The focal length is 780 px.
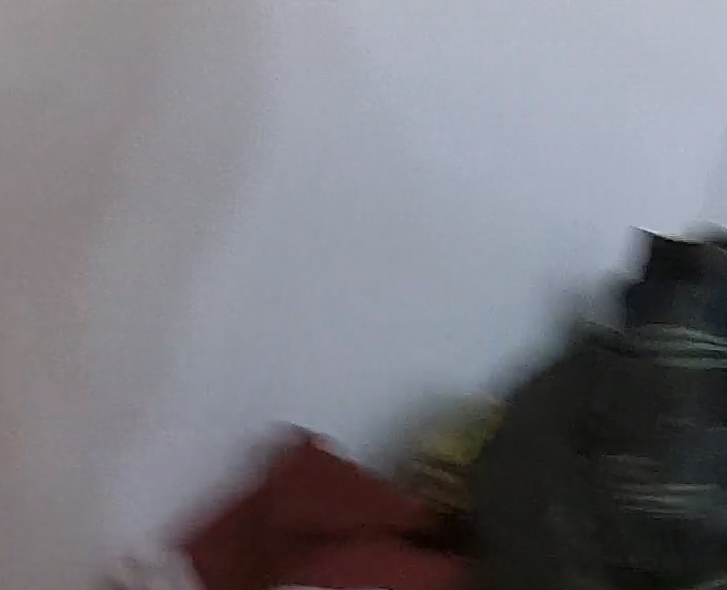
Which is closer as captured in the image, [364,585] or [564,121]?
[364,585]

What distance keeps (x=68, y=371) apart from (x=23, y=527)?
86mm

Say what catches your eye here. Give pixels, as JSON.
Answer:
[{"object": "dark plaid shirt", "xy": [709, 430]}]

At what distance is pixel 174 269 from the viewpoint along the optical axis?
1.358 ft

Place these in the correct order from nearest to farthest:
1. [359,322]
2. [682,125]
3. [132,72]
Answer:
[132,72] < [359,322] < [682,125]

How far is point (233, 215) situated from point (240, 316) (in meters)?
0.059

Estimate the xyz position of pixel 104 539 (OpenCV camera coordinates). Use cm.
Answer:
(-15.2, 13.0, 41.8)

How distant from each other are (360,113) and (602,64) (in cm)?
23.7

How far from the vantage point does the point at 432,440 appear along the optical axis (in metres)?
0.549

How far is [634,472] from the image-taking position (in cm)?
40.4

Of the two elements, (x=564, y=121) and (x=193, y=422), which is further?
(x=564, y=121)

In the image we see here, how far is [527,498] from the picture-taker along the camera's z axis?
40.2cm

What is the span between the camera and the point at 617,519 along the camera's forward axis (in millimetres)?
397

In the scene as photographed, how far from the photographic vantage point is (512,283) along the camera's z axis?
59.7 centimetres

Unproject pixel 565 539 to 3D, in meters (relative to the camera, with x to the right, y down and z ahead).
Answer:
(0.101, 0.122, 0.371)

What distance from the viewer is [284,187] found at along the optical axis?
0.446 metres

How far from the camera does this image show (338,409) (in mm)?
514

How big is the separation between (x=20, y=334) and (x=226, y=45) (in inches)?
6.94
